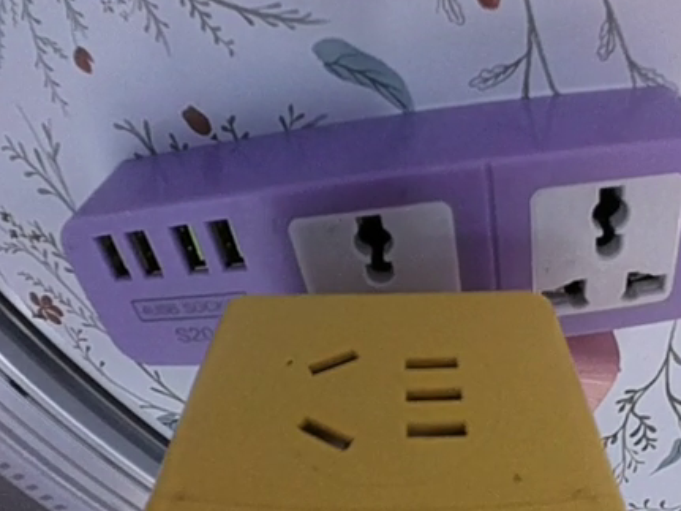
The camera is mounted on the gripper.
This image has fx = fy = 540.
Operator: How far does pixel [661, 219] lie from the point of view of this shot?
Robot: 9.8 cm
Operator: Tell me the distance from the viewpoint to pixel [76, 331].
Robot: 18.8 cm
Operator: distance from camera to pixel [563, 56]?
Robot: 11.1 cm
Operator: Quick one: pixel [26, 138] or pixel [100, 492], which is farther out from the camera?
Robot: pixel [100, 492]
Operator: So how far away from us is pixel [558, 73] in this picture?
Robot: 11.3 cm
